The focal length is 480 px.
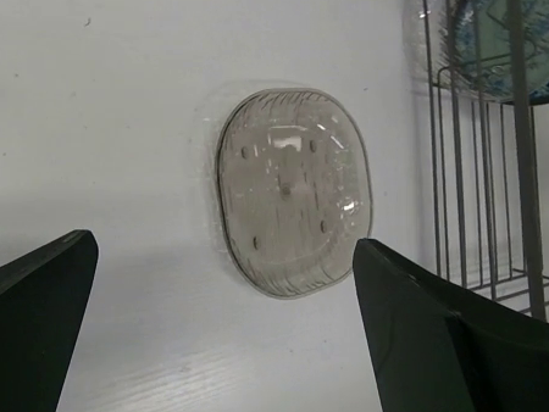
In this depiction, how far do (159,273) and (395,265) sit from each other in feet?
0.637

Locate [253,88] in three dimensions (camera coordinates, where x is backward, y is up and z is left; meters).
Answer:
(-0.334, 0.083, 0.015)

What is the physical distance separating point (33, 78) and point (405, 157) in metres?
0.319

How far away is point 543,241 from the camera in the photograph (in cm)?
61.8

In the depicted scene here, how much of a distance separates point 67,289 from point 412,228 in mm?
367

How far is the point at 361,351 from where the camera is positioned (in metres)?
0.396

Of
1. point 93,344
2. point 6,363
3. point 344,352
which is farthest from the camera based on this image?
point 344,352

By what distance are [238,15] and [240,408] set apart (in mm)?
267

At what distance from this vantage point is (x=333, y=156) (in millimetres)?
382

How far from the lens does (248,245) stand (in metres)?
0.326

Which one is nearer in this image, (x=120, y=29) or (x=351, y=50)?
(x=120, y=29)

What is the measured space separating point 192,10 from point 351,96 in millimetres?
156

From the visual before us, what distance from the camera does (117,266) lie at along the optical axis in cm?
26.7

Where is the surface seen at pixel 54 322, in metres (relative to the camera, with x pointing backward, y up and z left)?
(-0.117, -0.029, 0.055)

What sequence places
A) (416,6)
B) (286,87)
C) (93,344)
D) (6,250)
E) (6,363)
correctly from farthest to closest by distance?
(416,6) → (286,87) → (93,344) → (6,250) → (6,363)

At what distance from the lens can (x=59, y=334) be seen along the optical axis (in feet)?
0.395

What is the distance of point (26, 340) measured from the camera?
10.2cm

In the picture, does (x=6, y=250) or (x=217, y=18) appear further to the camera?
(x=217, y=18)

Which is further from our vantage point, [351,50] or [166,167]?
[351,50]

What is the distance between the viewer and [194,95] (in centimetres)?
30.3

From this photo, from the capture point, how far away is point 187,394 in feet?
0.962

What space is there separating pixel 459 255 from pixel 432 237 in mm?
48

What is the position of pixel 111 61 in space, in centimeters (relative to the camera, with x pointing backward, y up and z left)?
(-26.8, 8.3, 9.4)
